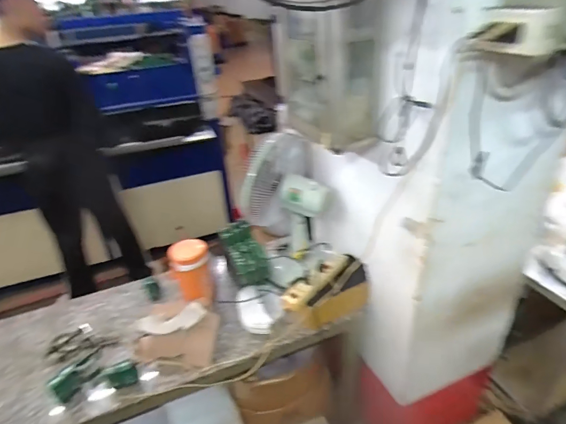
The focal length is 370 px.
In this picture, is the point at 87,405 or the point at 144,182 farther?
the point at 144,182

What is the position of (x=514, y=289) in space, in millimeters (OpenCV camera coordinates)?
(829, 277, 1322)

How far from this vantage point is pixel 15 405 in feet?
3.726

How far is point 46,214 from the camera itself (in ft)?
6.508

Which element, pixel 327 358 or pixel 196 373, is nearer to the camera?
pixel 196 373

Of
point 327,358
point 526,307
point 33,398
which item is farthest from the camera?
point 526,307

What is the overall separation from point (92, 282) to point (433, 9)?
7.812 feet

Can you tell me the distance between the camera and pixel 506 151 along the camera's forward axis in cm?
94.1

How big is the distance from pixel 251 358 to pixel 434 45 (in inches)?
40.08

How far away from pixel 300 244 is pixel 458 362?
2.287 ft

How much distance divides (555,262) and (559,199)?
36.2 centimetres

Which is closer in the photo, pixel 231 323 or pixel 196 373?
pixel 196 373

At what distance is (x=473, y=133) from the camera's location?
0.707 metres

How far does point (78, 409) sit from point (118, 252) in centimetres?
152.5

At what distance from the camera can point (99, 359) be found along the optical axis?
1.266 meters

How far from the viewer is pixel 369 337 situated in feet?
4.498

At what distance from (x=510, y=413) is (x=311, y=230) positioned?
4.027 ft

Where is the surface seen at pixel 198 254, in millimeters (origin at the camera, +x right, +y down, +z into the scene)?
(-304, 154, 1327)

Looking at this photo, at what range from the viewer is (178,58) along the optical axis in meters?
2.648

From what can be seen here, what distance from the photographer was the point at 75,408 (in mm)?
1091

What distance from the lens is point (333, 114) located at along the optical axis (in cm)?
90.0

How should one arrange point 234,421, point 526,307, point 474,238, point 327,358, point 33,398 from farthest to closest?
point 526,307, point 327,358, point 234,421, point 33,398, point 474,238

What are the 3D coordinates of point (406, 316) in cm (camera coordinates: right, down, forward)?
(37.7, 31.8, 112.7)
